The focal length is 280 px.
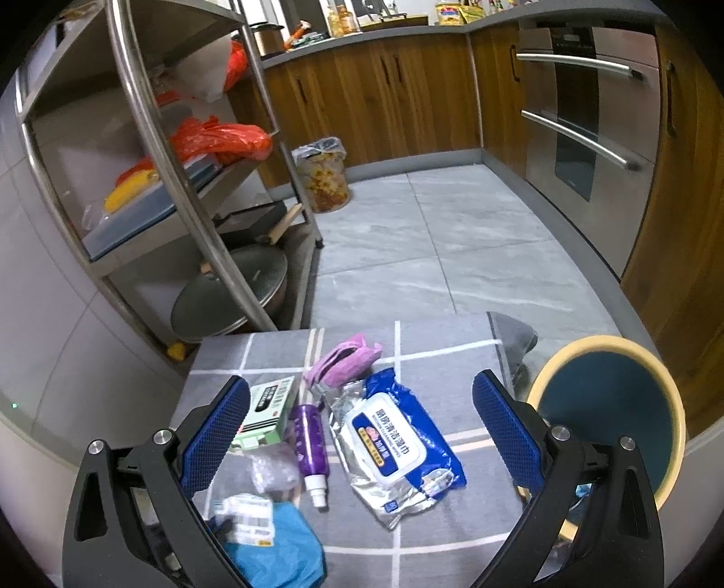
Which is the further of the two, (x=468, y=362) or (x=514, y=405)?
(x=468, y=362)

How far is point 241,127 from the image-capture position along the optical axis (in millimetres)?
496

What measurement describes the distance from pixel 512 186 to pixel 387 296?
0.816 meters

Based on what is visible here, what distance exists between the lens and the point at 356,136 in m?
1.223

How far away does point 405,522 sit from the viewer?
0.707 ft

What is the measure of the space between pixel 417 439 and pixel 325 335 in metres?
0.218

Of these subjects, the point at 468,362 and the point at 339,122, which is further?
the point at 339,122

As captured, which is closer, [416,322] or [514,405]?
[514,405]

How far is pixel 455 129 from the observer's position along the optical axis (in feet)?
3.845

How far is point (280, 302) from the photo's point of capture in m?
0.597

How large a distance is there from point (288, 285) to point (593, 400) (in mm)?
727

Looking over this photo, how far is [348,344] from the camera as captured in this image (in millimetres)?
331

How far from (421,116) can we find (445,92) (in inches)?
7.01

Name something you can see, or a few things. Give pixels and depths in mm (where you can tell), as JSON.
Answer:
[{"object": "grey checked tabletop", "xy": [444, 358], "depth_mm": 345}, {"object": "blue-and-white plastic wet-wipe pack", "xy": [394, 446], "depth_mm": 253}, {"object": "purple spray bottle", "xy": [310, 446], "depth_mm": 277}, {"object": "yellow-rimmed bin", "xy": [607, 407]}]

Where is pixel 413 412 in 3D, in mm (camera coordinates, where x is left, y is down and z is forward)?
(-55, 123, 282)

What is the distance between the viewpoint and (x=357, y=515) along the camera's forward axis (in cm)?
23.0

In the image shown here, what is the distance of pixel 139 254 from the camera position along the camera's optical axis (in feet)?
1.163

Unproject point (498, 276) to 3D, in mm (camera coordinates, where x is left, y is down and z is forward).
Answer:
(-389, -65, 730)
